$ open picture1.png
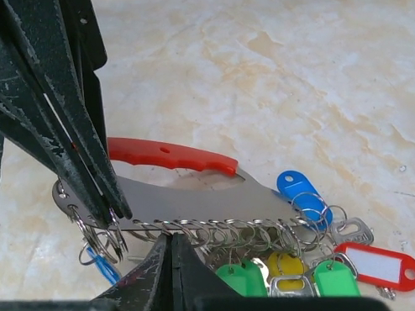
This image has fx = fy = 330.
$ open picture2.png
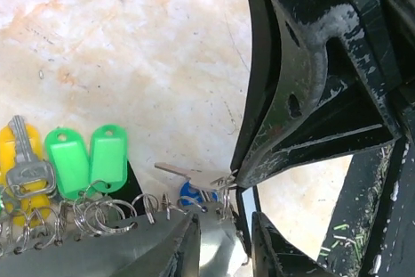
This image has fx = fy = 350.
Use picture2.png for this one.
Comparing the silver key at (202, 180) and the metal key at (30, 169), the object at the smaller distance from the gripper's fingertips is the silver key.
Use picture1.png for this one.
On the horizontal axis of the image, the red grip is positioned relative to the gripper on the left.
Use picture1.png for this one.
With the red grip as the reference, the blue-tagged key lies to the right in the picture.
